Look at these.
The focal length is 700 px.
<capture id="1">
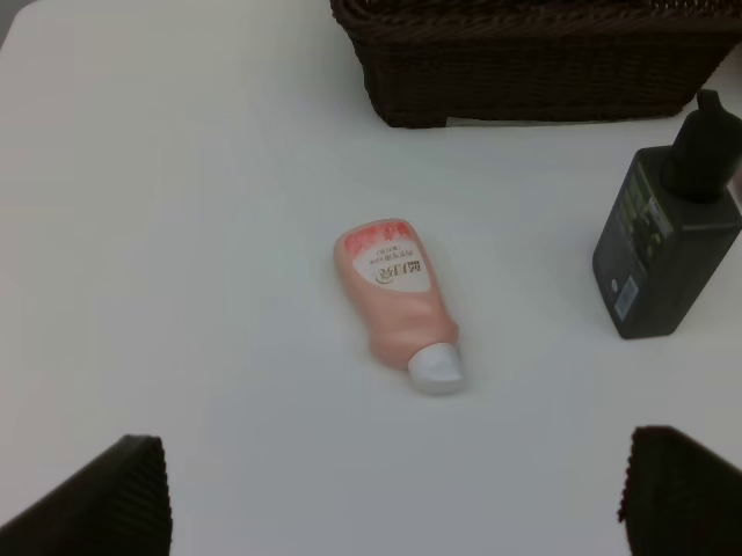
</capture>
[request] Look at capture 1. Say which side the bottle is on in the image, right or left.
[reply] right
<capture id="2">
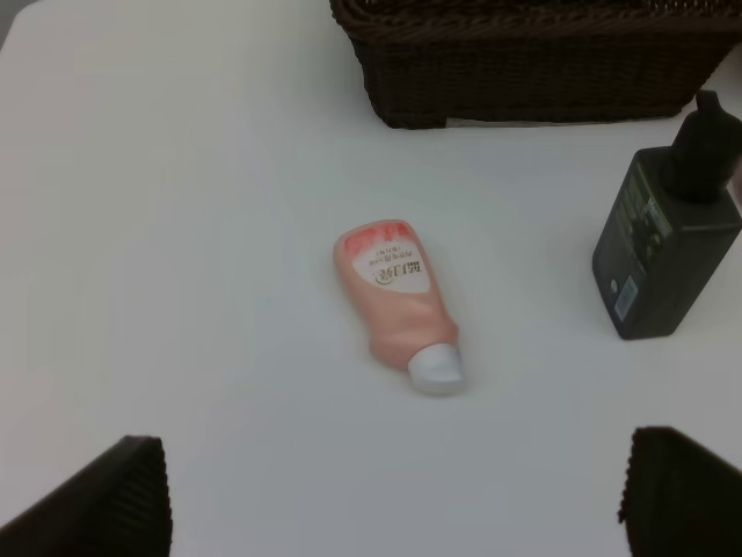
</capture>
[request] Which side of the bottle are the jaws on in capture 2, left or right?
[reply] left
